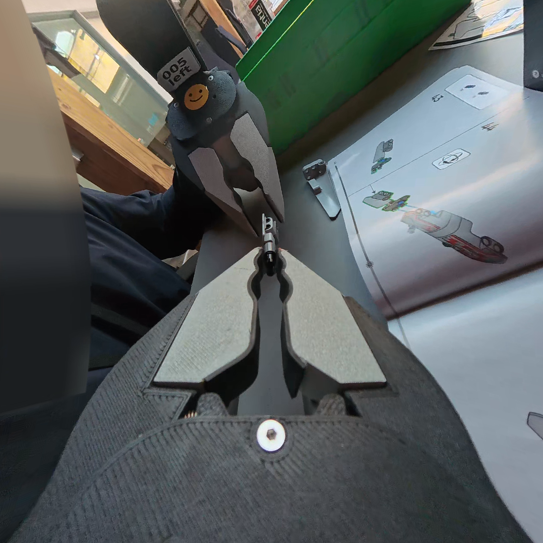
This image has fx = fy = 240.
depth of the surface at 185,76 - 21.6 cm.
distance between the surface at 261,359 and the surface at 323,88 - 31.7 cm.
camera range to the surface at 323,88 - 28.9 cm.
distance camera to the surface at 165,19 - 16.3 cm.
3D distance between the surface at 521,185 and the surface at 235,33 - 545.8 cm.
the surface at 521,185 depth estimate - 10.6 cm.
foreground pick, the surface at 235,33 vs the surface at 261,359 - The surface at 261,359.
